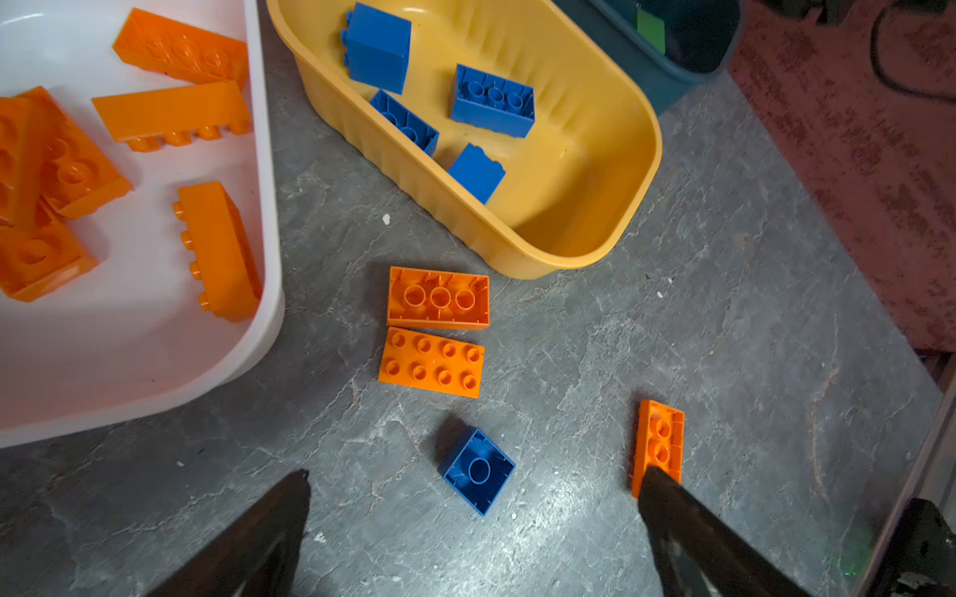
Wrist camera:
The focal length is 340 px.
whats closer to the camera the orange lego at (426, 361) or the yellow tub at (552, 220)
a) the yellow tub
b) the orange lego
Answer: b)
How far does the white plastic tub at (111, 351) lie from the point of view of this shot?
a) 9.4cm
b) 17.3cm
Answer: b)
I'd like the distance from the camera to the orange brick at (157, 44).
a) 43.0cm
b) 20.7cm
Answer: b)
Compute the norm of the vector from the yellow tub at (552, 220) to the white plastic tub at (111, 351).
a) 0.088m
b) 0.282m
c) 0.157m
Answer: b)
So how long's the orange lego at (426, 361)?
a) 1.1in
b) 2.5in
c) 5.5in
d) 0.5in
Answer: b)
